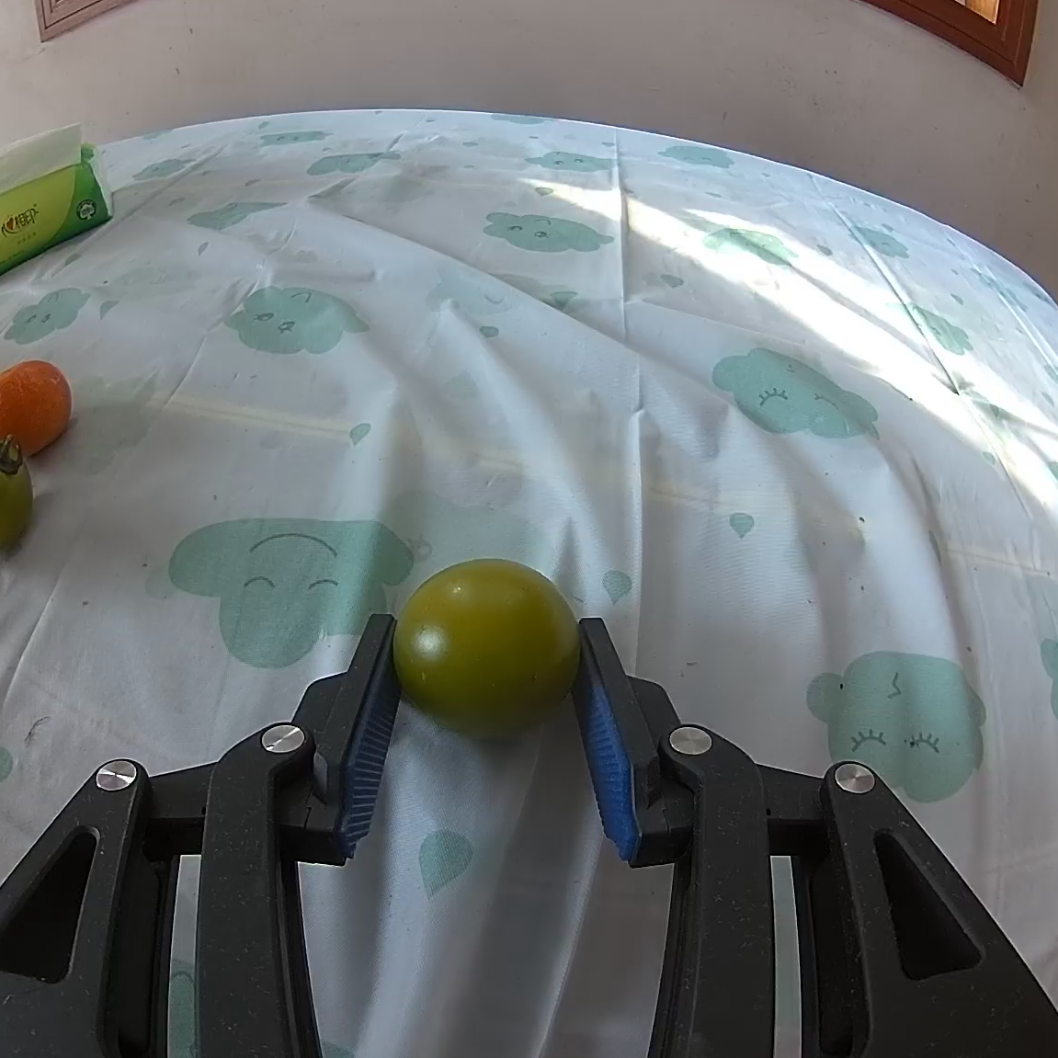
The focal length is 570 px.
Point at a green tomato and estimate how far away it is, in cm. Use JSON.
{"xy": [487, 632], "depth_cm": 9.6}
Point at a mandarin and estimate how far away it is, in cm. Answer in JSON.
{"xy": [28, 400], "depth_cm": 14.9}
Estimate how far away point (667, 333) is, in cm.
20.7
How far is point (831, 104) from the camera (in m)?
0.485
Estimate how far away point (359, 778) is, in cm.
7.5
